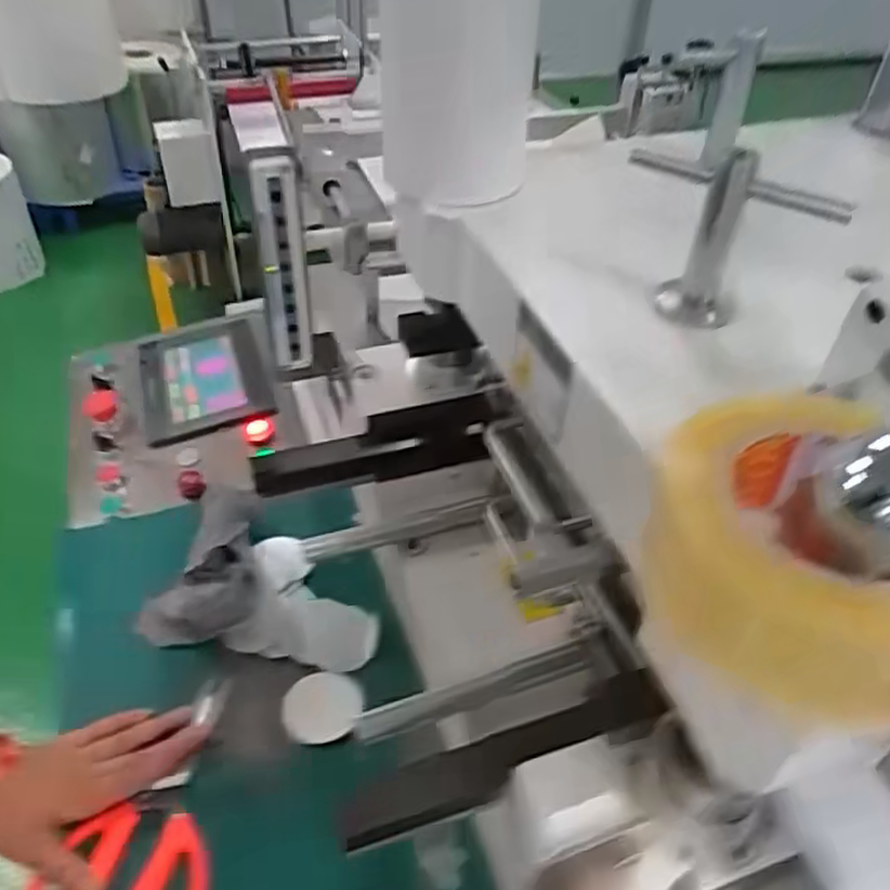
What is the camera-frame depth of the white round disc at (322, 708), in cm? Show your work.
Opposite edges: (281, 708), (364, 708)
Physical size across the line of sight ≈ 6.7 cm
Size in the image = 364 - 281 = 83 px
Focal length ≈ 770 px
Distance from the camera = focal length × physical size / size in the image = 770 × 6.7 / 83 = 62.2 cm
